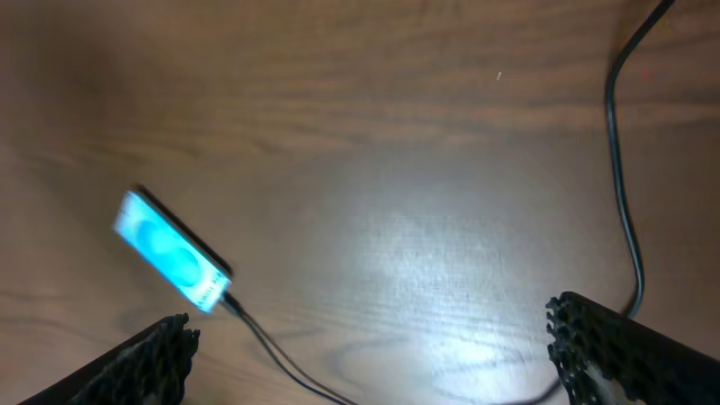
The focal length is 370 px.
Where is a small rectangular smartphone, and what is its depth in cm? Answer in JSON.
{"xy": [149, 226], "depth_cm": 39.6}
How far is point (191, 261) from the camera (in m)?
0.389
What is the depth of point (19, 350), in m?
0.593
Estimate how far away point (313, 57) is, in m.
0.288
